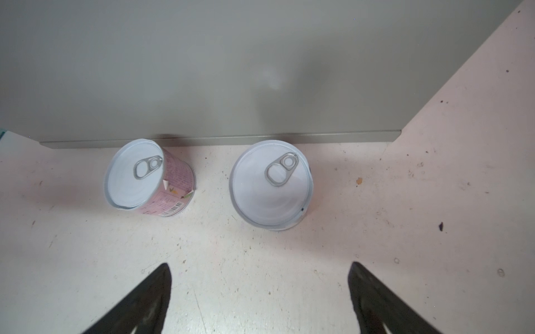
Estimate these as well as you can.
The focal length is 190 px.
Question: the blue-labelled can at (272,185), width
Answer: Maybe 7.5 cm.

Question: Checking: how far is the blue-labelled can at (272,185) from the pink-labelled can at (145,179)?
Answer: Straight line: 13.2 cm.

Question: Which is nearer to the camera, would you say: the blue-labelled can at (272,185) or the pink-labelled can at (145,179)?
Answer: the blue-labelled can

